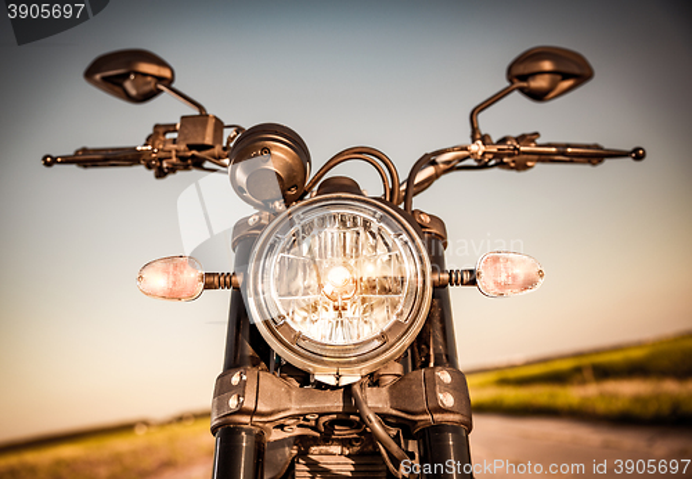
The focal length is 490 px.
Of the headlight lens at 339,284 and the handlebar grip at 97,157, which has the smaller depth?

headlight lens

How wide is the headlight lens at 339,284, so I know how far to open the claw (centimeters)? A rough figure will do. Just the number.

18

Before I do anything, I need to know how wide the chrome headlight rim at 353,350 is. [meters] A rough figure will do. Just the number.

0.17

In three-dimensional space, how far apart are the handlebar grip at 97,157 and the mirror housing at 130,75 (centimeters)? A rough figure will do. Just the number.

13

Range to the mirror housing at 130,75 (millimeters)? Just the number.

626

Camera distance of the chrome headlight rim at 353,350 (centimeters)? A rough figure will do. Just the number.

44

